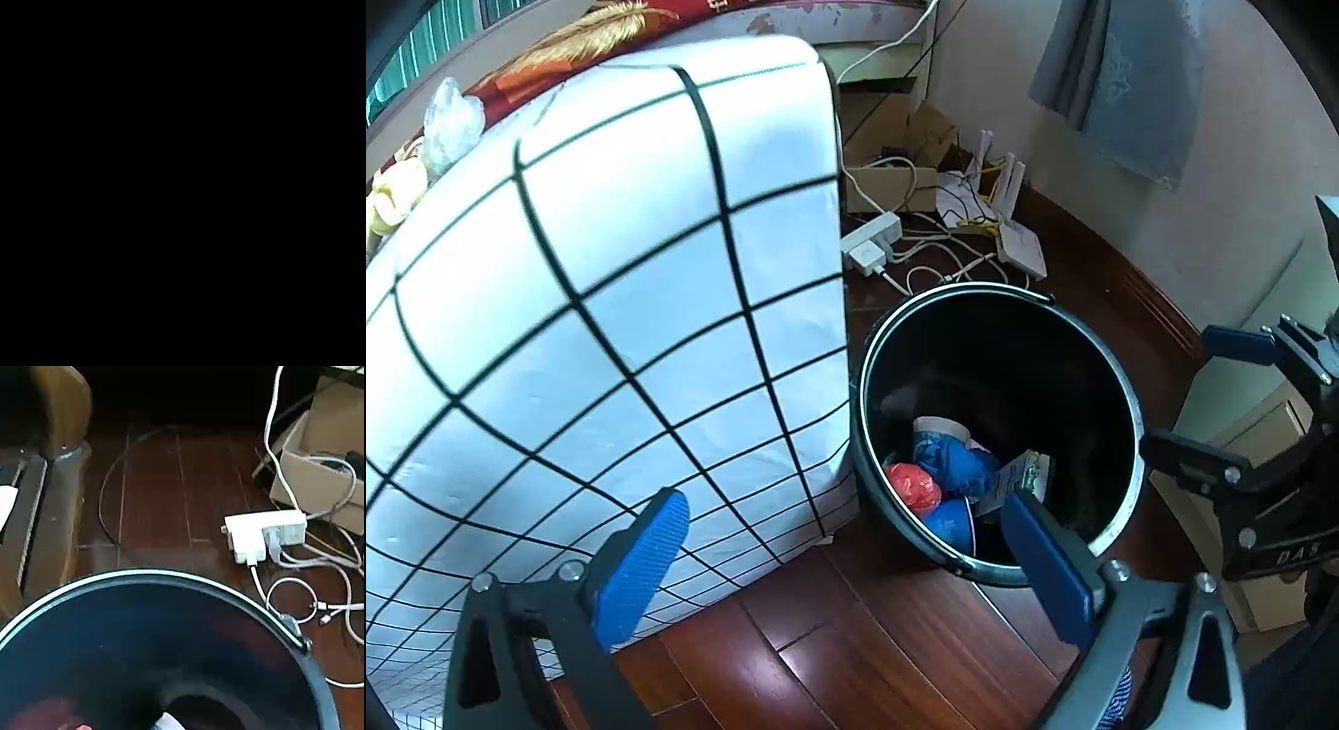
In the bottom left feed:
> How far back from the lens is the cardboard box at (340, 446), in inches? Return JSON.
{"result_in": 33.7}
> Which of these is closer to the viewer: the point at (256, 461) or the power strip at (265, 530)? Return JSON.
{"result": "power strip at (265, 530)"}
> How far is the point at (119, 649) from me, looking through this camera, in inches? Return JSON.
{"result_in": 13.0}
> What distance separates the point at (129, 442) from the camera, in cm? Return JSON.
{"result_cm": 90.6}
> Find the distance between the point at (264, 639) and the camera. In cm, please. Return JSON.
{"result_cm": 26.8}
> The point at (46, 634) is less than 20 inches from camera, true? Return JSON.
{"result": true}
